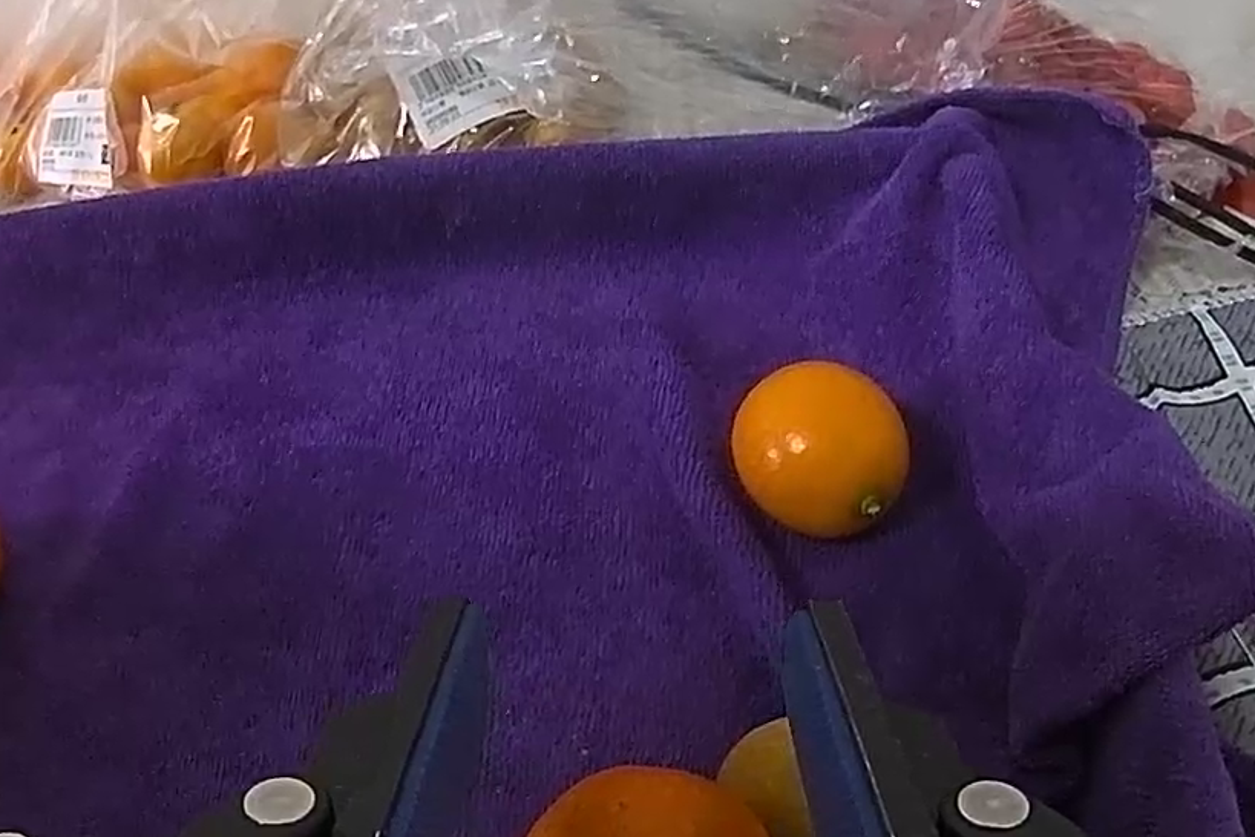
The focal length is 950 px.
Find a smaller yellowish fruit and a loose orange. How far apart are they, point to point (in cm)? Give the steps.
Smaller yellowish fruit: at (768, 791), depth ≈ 12.5 cm
Loose orange: at (822, 446), depth ≈ 16.8 cm
Difference in the image plane ≈ 4.9 cm
Depth difference = 16.8 - 12.5 = 4.3 cm
Straight-line distance = sqrt(difference in the image plane^2 + depth difference^2) = sqrt(4.9^2 + 4.3^2) = 6.5 cm
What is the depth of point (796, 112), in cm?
27.0
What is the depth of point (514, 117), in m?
0.274
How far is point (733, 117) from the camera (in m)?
0.268
